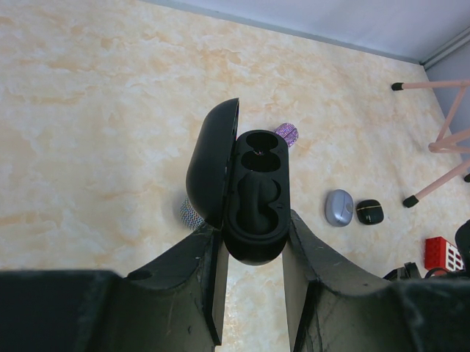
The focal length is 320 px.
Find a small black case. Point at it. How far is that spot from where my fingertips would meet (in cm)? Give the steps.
Where the fingertips would meet: pixel (254, 217), depth ≈ 14.9 cm
Small black case: pixel (369, 207), depth ≈ 55.4 cm
Forward = object depth − fingertip depth = 55.4 − 14.9 = 40.5 cm
Right of the fingertips ≈ 20.1 cm
Down from the fingertips ≈ 3.5 cm
Total distance = √(forward² + right² + down²) = √(40.5² + 20.1² + 3.5²) = 45.3 cm
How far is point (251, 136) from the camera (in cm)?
13.8
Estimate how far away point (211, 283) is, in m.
0.088
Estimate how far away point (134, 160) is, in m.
0.401
